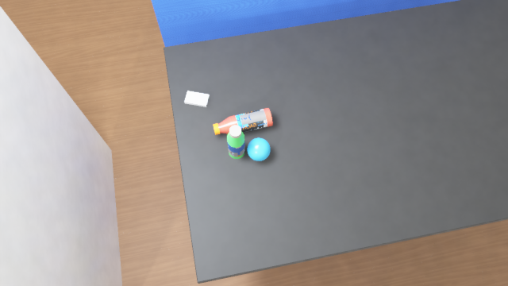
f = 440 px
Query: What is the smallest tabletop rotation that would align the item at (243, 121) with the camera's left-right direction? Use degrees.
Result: 15
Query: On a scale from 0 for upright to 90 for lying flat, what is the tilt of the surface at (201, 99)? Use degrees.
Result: 89
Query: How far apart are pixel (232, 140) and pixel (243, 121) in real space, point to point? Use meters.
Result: 0.11
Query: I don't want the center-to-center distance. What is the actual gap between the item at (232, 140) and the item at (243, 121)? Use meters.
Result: 0.02
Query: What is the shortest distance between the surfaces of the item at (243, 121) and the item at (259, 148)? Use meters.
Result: 0.03
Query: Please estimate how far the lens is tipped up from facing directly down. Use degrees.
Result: 23
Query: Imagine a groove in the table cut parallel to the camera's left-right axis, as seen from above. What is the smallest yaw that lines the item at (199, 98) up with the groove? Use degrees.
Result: 11
